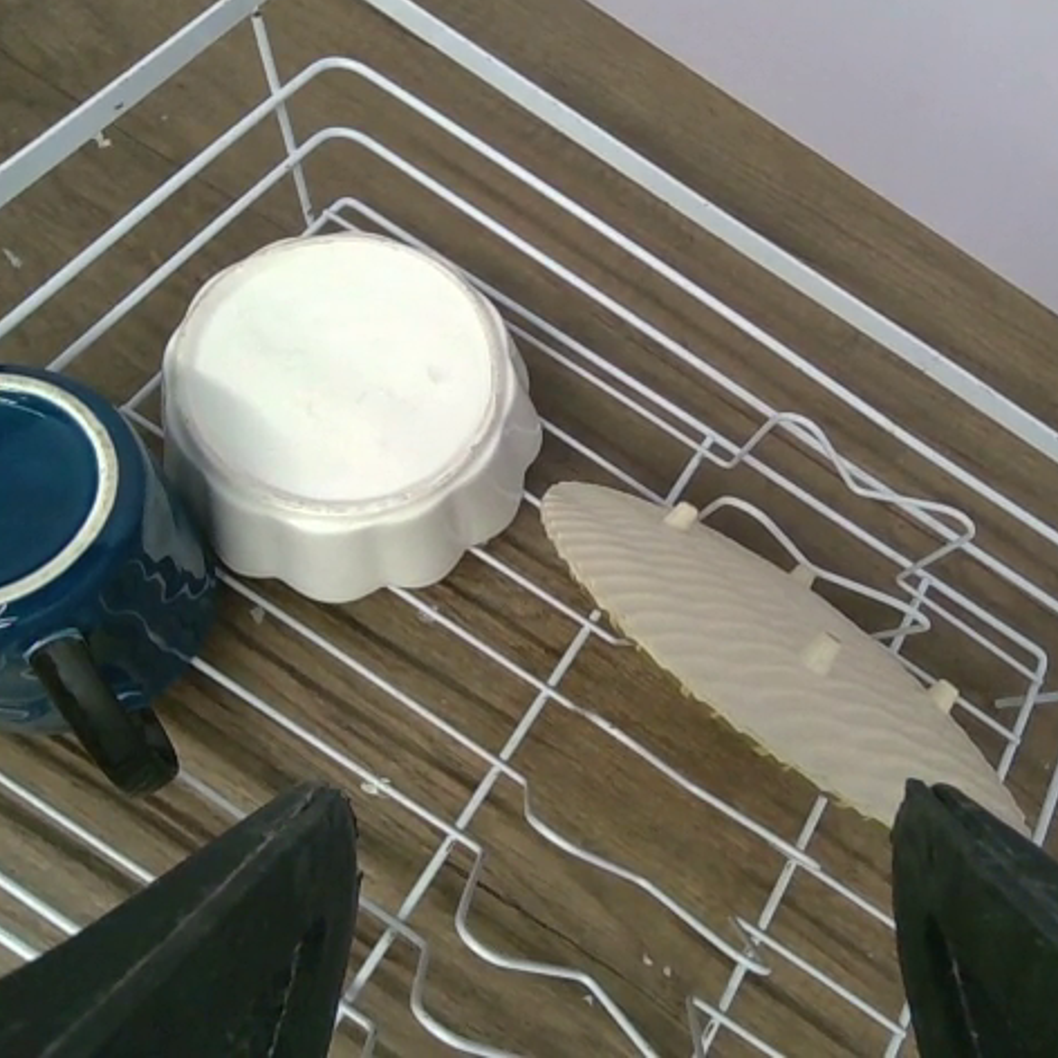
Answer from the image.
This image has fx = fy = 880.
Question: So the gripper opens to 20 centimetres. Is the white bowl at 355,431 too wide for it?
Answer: No.

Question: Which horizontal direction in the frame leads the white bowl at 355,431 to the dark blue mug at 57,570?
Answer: Left.

